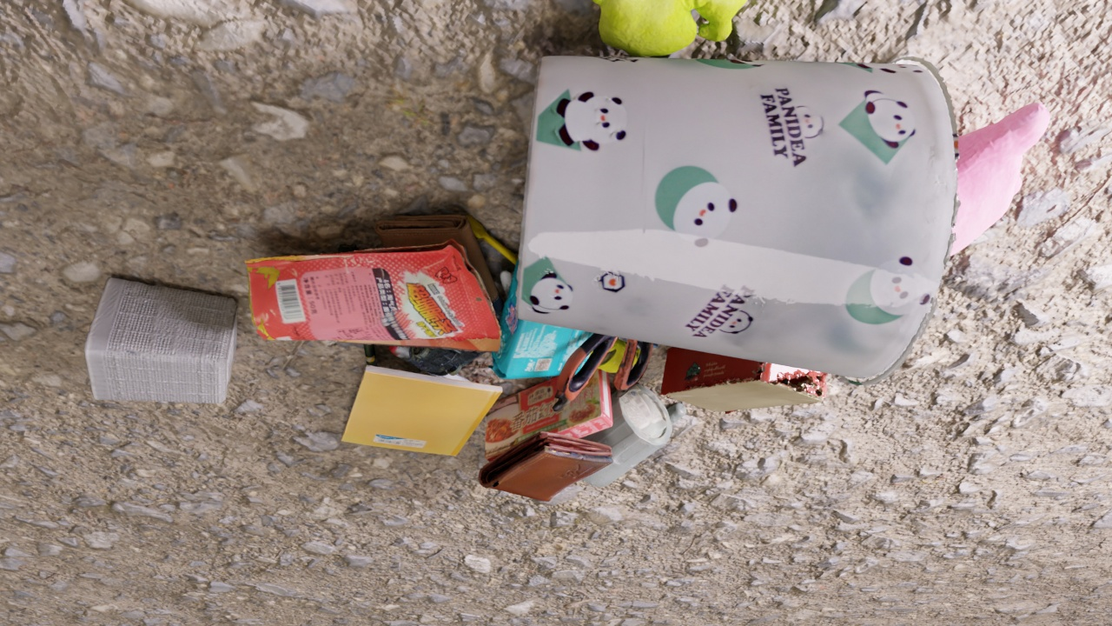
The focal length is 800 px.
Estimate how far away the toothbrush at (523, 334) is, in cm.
80.2
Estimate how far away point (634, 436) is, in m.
0.886
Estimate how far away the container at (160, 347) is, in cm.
75.3
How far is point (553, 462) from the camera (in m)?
0.853
